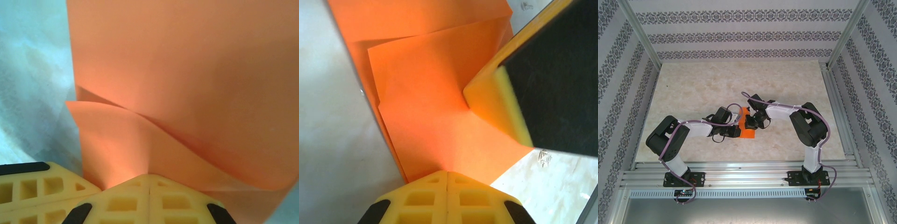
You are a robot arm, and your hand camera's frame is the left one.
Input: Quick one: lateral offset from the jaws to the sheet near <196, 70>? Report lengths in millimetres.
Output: right 15
